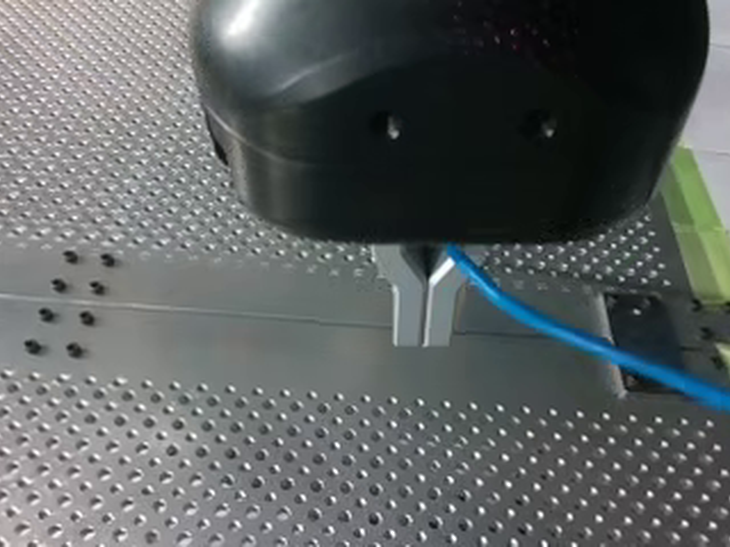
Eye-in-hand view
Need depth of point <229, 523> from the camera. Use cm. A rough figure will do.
44 centimetres.
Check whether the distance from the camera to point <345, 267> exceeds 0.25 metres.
Yes.
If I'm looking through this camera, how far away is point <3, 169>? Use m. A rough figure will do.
0.64 metres.
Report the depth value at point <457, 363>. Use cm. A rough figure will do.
54 centimetres.
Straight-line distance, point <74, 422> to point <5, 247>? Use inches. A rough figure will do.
7 inches.
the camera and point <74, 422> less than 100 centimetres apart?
Yes.
